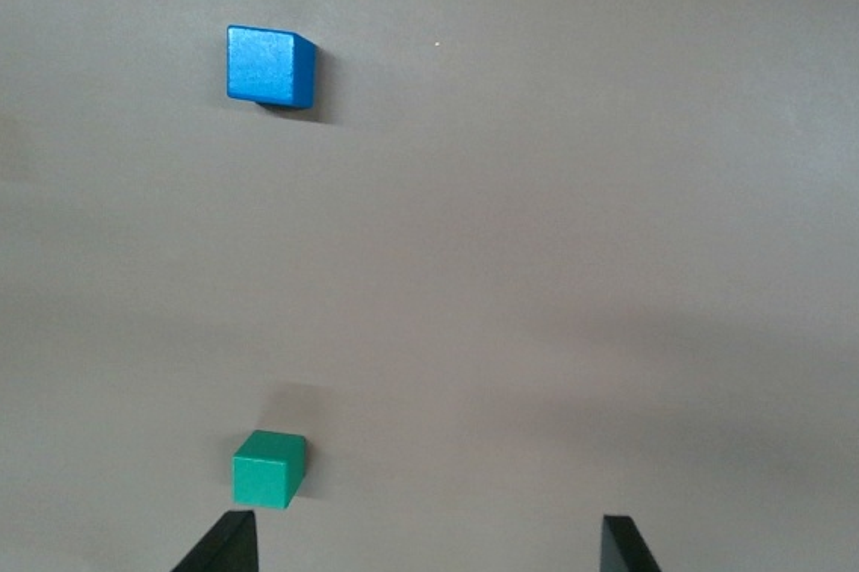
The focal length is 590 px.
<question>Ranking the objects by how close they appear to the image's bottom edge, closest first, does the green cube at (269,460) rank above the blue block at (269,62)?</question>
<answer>yes</answer>
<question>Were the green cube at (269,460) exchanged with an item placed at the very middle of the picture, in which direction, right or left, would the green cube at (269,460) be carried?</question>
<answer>right</answer>
